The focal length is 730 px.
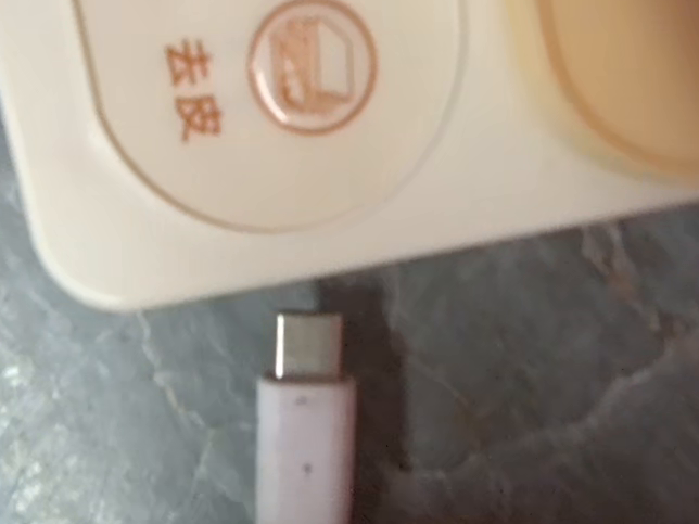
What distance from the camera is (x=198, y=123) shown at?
2.82 inches

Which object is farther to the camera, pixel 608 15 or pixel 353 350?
pixel 353 350

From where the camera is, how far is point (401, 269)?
0.095 metres

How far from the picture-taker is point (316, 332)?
0.089 meters

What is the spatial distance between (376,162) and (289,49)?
0.044 ft

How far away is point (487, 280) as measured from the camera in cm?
9.5

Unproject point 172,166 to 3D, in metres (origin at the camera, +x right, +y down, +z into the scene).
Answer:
(-0.018, -0.009, 0.073)

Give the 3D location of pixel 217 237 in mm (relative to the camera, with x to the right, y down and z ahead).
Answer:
(-14, -3, 74)

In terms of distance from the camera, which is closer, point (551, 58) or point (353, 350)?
point (551, 58)

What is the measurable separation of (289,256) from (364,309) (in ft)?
0.076

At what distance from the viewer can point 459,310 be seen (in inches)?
3.77

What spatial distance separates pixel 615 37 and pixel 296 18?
29 millimetres

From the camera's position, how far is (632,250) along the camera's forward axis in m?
0.095

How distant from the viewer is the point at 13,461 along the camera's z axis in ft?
0.325

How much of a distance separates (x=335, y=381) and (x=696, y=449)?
48mm

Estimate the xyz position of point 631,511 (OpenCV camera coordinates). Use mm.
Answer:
(36, 29, 102)

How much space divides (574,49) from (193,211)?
0.038 meters

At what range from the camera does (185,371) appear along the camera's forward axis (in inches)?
3.81

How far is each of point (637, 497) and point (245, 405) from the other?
0.052 m

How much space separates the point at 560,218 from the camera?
0.074 metres

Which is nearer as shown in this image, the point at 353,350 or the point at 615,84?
the point at 615,84
